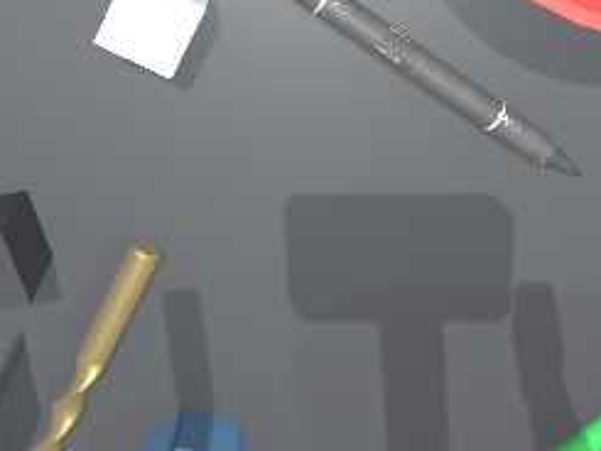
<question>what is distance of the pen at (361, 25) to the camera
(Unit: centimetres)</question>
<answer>around 19.4 centimetres</answer>
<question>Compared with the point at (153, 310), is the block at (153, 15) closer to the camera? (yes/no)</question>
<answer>yes</answer>
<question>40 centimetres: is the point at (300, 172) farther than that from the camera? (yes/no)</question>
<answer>no</answer>
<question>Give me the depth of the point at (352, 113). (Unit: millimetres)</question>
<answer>around 216 millimetres</answer>
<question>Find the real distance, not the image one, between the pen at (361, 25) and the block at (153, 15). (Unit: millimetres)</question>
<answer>around 51 millimetres</answer>
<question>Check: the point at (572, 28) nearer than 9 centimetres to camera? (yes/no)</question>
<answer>no</answer>
